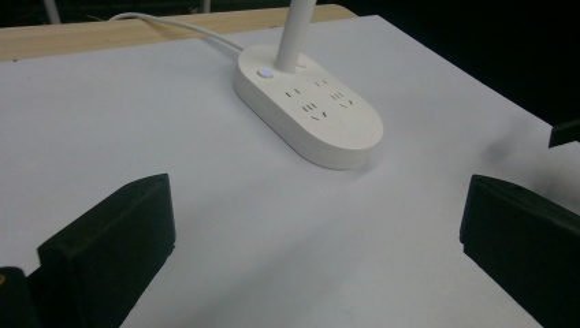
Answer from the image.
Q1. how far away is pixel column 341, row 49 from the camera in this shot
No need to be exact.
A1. about 0.46 m

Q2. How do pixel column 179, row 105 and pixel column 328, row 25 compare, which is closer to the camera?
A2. pixel column 179, row 105

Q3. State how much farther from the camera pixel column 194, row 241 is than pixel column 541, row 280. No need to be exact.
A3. about 0.14 m

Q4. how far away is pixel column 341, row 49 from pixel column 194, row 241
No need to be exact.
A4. about 0.37 m

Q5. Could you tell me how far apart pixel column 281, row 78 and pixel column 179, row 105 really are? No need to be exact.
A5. about 0.10 m

